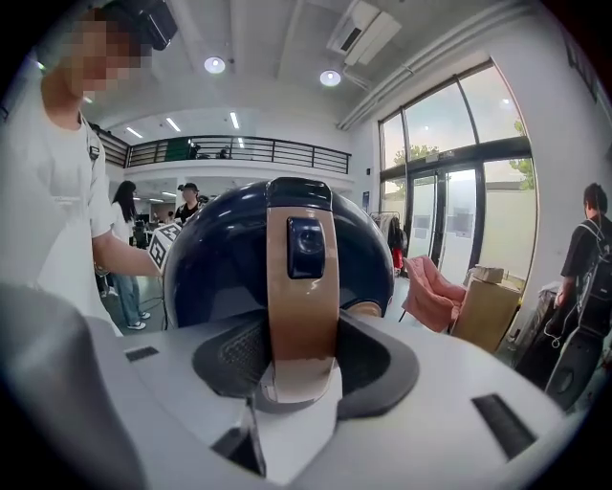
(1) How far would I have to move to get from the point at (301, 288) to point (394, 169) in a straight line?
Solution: 4.44 meters.
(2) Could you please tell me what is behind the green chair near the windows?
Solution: The chair is pink, not green.
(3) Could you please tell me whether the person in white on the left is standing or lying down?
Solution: The person in white on the left is standing.
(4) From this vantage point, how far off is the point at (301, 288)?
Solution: 0.08 meters.
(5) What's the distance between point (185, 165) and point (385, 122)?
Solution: 6.24 meters.
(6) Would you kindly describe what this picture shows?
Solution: A fisheye view of a bright, high-ceilinged indoor space shows a shiny dark blue rounded object with a tan band up close, several people around it, a pink chair, and tall windows on the right.
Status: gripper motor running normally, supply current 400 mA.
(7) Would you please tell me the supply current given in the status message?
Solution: 400 mA
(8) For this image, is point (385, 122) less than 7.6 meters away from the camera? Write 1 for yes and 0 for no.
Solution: 1
